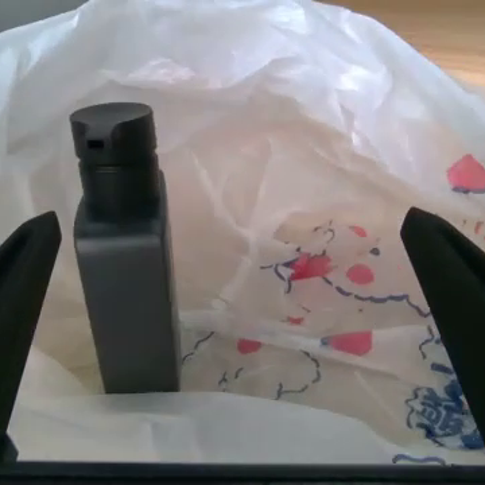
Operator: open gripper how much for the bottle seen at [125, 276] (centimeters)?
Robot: approximately 3.3 cm
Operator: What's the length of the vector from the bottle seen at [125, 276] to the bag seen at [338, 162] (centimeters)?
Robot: approximately 18.0 cm
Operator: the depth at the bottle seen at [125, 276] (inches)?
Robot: approximately 6.3 in
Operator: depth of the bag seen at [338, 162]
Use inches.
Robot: approximately 11.1 in
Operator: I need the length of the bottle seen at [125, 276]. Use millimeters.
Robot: approximately 121 mm
